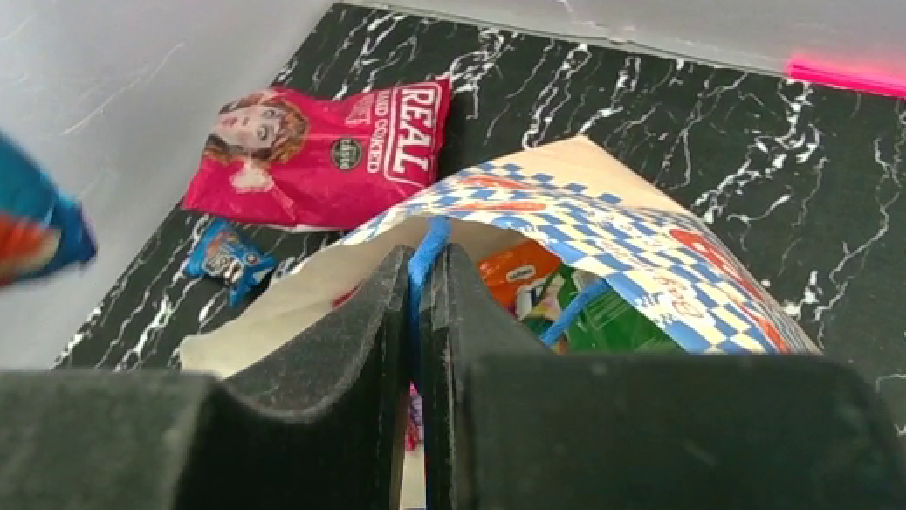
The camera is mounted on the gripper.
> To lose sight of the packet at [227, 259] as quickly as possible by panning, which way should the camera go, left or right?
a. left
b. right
b. right
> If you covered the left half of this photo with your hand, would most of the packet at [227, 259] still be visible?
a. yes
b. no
b. no
